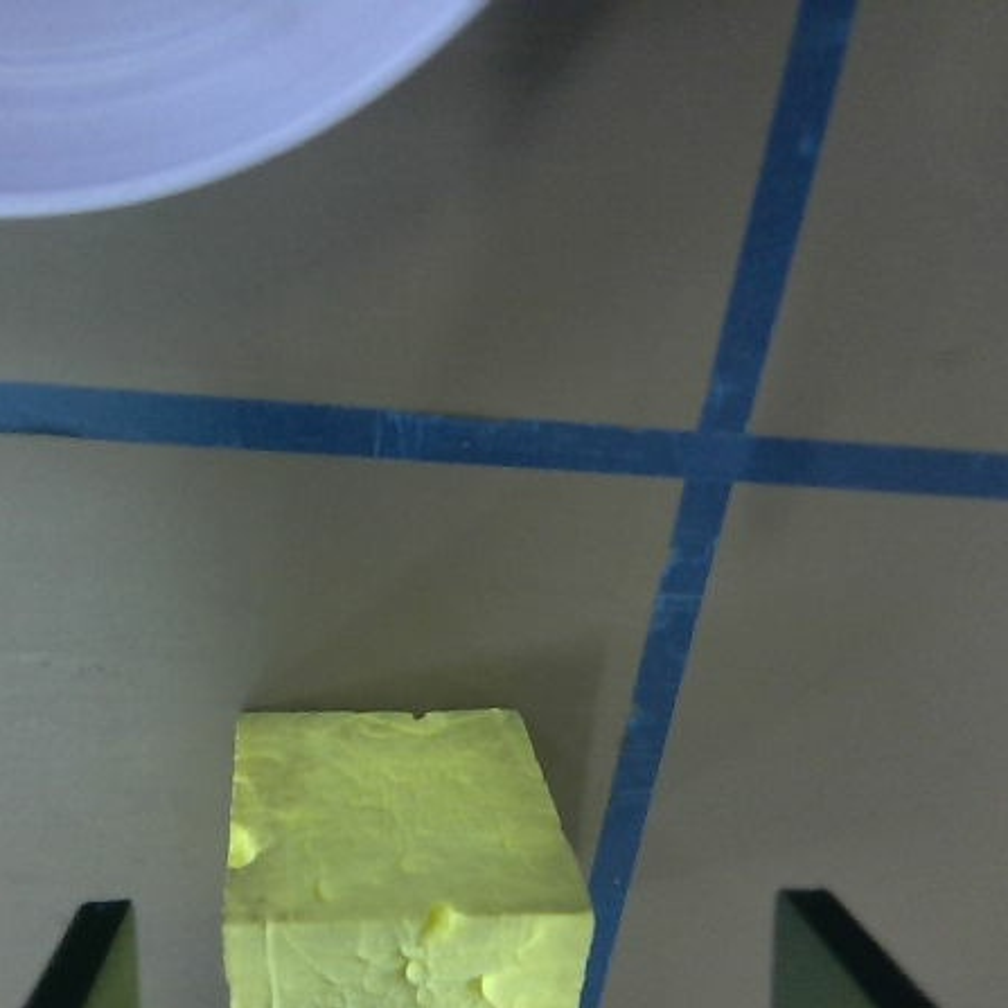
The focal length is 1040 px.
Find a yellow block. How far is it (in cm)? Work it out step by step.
Location: (404, 891)
Opposite edges: (224, 895), (587, 895)
Size in pixels = 587 - 224 = 363 px
True size ≈ 5.9 cm
Distance from the camera = focal length · true size / size in pixels = 1040 · 5.9 / 363 = 16.9 cm
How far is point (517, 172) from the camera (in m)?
0.179
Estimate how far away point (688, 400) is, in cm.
19.9
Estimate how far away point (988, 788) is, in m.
0.244
